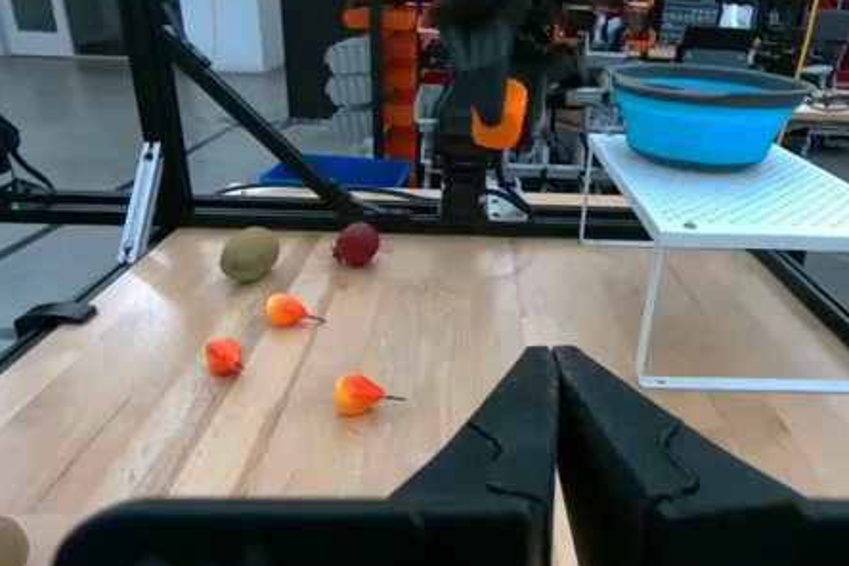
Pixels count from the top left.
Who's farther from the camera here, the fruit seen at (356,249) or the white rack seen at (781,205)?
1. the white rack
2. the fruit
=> 2
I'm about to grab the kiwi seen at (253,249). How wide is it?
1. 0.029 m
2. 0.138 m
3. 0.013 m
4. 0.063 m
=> 4
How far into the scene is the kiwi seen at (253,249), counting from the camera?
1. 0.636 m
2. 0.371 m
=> 1
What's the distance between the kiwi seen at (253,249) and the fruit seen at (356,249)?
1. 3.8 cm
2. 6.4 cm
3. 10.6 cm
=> 3
